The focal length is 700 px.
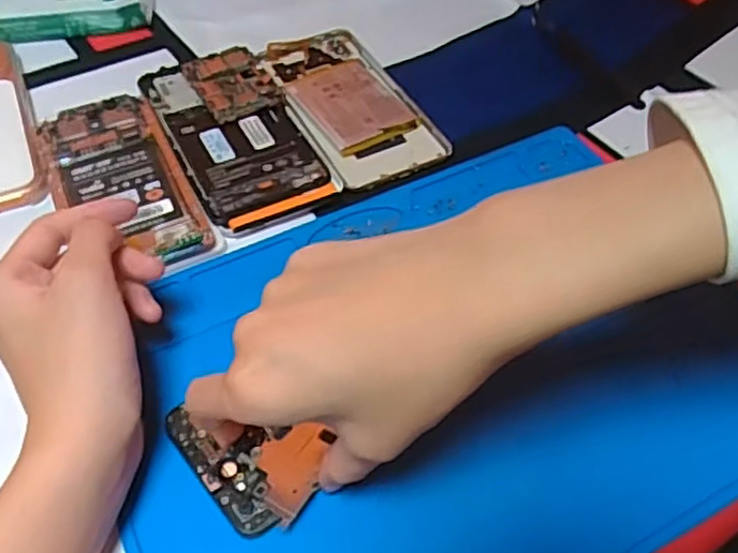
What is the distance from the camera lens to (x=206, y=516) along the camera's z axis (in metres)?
0.293

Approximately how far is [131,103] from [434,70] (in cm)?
20.3

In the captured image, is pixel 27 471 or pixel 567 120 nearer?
pixel 27 471

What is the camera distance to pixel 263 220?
0.391 meters

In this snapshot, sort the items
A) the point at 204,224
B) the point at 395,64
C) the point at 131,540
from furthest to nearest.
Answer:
the point at 395,64, the point at 204,224, the point at 131,540

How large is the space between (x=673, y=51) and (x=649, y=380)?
287mm

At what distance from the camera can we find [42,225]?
1.026 ft

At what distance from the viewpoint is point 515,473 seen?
30.6 centimetres

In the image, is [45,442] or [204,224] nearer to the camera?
[45,442]

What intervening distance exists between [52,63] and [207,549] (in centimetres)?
37.1

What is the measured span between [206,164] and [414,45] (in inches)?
7.45

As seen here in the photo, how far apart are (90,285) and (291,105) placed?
0.219 metres

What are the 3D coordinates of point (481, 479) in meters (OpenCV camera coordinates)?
(0.049, 0.088, 0.303)

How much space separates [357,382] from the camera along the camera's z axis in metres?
0.224

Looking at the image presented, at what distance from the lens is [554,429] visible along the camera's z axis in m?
0.320

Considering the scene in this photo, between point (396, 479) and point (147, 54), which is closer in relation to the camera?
point (396, 479)

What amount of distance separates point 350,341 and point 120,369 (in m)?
0.105

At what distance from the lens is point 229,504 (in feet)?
0.955

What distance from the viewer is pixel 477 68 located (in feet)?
1.581

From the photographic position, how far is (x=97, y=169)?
40.4cm

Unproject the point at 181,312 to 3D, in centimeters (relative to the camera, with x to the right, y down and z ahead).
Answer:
(-9.5, 1.8, 35.7)

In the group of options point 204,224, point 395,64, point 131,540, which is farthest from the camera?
point 395,64

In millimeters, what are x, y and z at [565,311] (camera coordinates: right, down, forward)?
(57, 10, 202)
